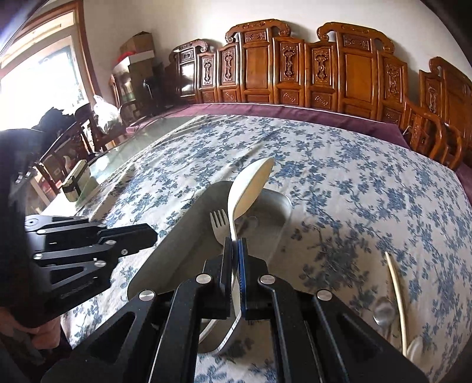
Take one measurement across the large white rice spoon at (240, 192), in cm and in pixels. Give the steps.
Physical size ≈ 2.2 cm
Edges: (231, 187), (255, 200)
Size in pixels = √((255 − 231)² + (200 − 187)²) = 27 px
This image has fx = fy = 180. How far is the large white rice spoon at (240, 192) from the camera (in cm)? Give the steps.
Distance from the camera = focal length × physical size ÷ size in pixels = 180 × 2.2 ÷ 27 = 14.7 cm
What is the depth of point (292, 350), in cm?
4.0
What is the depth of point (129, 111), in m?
1.36
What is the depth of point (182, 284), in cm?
7.3
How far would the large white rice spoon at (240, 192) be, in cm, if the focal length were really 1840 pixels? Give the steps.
Distance from the camera = focal length × physical size ÷ size in pixels = 1840 × 2.2 ÷ 27 = 149.9 cm
